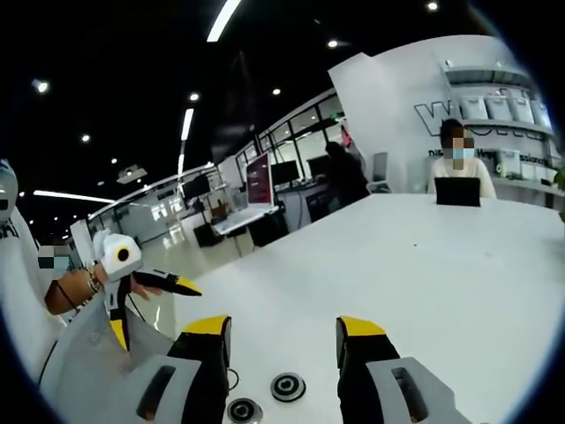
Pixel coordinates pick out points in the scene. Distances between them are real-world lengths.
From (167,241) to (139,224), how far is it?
3.532ft

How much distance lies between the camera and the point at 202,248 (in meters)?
3.64

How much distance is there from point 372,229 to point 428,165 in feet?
6.41

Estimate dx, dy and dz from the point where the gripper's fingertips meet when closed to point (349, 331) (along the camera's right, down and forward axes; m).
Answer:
(0.029, -0.009, -0.047)

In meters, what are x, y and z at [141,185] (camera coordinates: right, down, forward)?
(-4.180, -1.230, 4.233)

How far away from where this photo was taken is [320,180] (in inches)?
88.52

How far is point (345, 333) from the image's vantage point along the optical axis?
0.08 m

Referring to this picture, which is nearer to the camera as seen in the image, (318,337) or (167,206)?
(318,337)

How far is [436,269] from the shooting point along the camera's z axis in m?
0.29

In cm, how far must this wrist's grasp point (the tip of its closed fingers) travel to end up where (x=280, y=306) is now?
25.1

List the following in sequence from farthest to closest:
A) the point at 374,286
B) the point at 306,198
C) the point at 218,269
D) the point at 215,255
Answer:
the point at 215,255 > the point at 306,198 > the point at 218,269 > the point at 374,286

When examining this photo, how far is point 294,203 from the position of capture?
7.175ft

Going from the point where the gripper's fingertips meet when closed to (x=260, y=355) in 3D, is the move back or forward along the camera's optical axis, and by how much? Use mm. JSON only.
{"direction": "forward", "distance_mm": 117}

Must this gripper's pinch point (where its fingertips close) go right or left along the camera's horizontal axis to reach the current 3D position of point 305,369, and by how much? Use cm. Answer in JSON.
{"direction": "right", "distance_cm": 2.5}

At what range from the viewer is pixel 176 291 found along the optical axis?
265mm

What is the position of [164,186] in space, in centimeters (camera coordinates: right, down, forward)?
(-352.4, -118.4, 463.0)

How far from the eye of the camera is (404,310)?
24.0 centimetres

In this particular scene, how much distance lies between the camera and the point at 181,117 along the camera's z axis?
264.6 cm

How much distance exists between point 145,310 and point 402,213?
115.51 inches

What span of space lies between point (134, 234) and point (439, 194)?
6.25m

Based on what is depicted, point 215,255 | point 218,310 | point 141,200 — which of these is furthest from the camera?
point 141,200

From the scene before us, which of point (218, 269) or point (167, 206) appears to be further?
point (167, 206)

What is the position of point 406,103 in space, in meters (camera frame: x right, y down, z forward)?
(1.461, -1.466, 1.499)

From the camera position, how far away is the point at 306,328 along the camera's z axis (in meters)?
0.28

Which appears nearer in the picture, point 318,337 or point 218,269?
point 318,337

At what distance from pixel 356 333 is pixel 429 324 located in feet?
0.78

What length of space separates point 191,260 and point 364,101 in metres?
3.80
